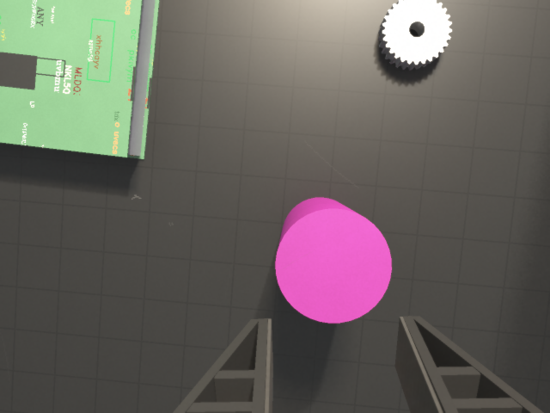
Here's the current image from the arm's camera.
I need to move sideways to line up with the gear, and the move is 6 centimeters to the right.
Looking down the gripper's axis, the fingertips are behind the gear by 16 centimeters.
Lining the jaws up with the surface at column 198, row 134 requires a translation of 5 centimeters to the left and 1 centimeter up.
The distance separating the cylinder from the fingertips is 6 centimeters.
To face the surface at column 415, row 103 head-on, the hand should translate 6 centimeters to the right and 2 centimeters up.
